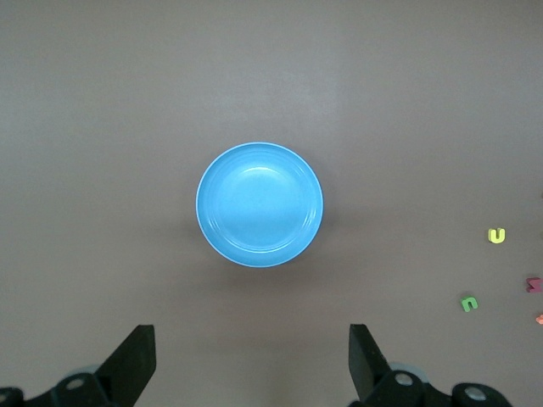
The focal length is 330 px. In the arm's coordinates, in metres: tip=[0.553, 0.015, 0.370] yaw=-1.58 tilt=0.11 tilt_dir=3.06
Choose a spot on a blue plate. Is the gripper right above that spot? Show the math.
Blue plate: pixel (259, 197)
Going straight down, the gripper lands at: (269, 201)
Offset right in the image ~ -0.016 m
Offset up in the image ~ 0.007 m
Image right, in the arm's axes = (cos(yaw), sin(yaw)) = (cos(-1.58), sin(-1.58)) = (-0.009, -1.000)
Image up, in the arm's axes = (-sin(yaw), cos(yaw)) = (1.000, -0.009)
Move = offset right * image right + offset up * image up = -0.016 * (-0.009, -1.000) + 0.007 * (1.000, -0.009) = (0.007, 0.016) m
New position = tip + move = (0.553, 0.015) + (0.007, 0.016) = (0.560, 0.031) m
Distance to move = sqrt(0.007**2 + 0.016**2) = 0.017 m
Lined up (within 0.02 m)? 0.017 < 0.02, so yes
